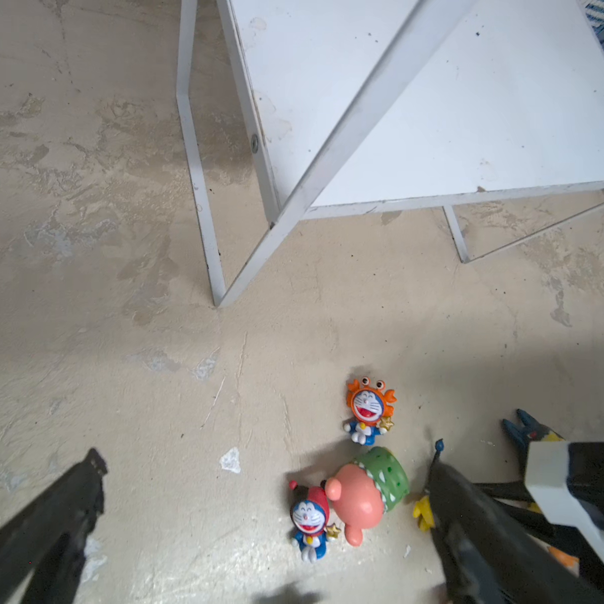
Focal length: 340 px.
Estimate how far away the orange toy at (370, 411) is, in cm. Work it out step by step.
Actual size ≈ 3.3 cm
Edges: (352, 409), (392, 414)
Size in pixels = √((392 − 352)² + (414 − 409)²) = 40 px
Distance = focal length × actual size / size in pixels = 340 × 3.3 / 40 = 28.1 cm
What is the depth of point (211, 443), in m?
0.264
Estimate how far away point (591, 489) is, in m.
0.167
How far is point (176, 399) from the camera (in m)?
0.265
